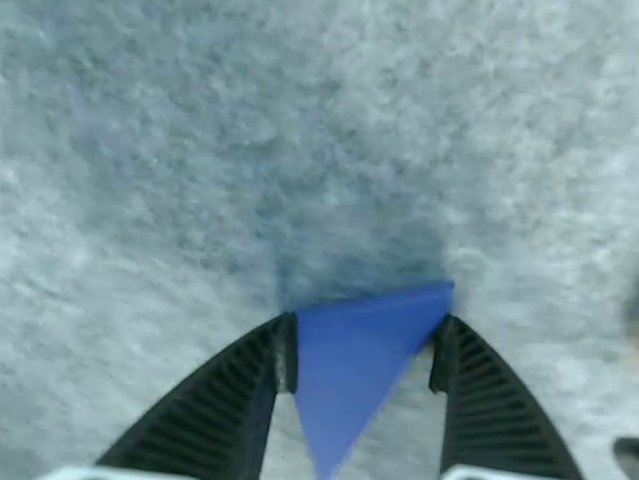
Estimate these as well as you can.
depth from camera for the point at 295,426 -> Roughly 4.8 inches from the viewpoint.
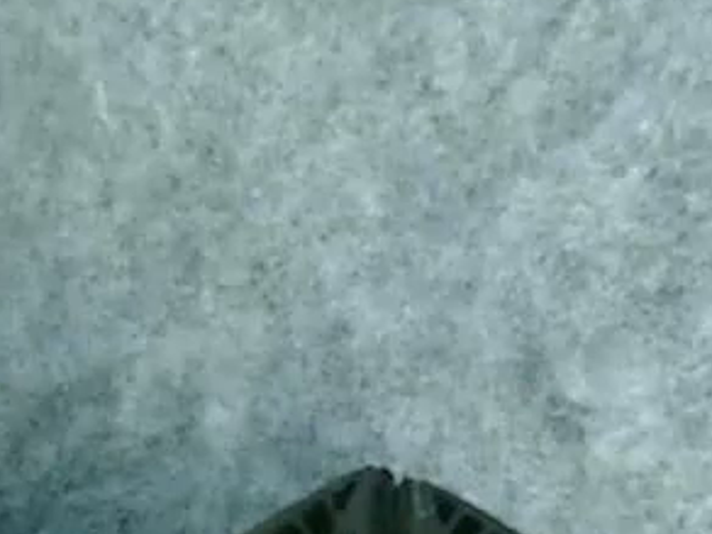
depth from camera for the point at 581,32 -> Roughly 5.6 inches from the viewpoint.
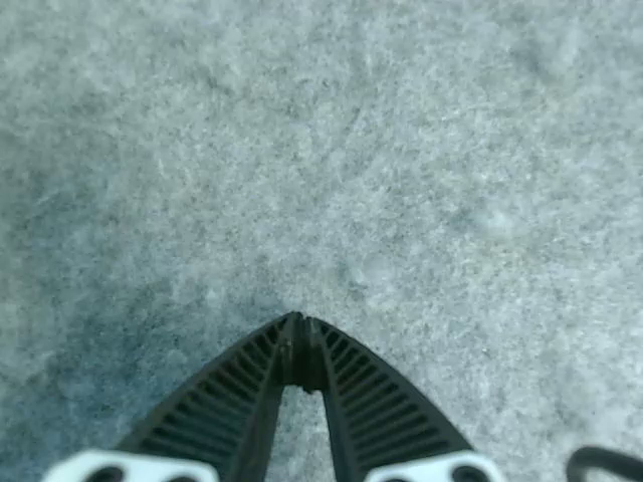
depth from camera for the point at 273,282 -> Roughly 5.5 inches from the viewpoint.
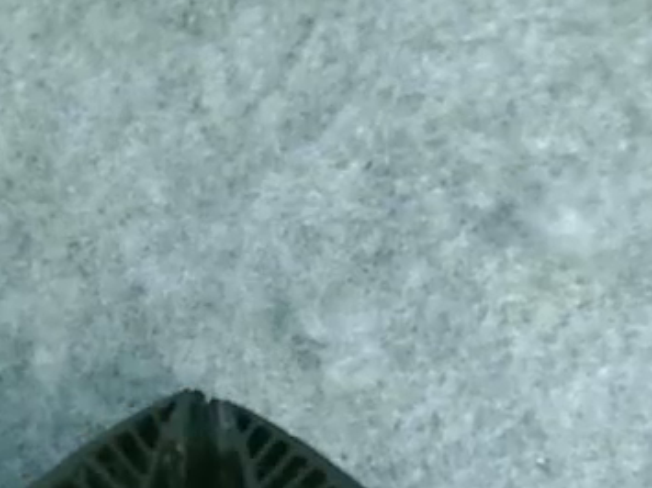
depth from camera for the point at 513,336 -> Roughly 5.5 inches from the viewpoint.
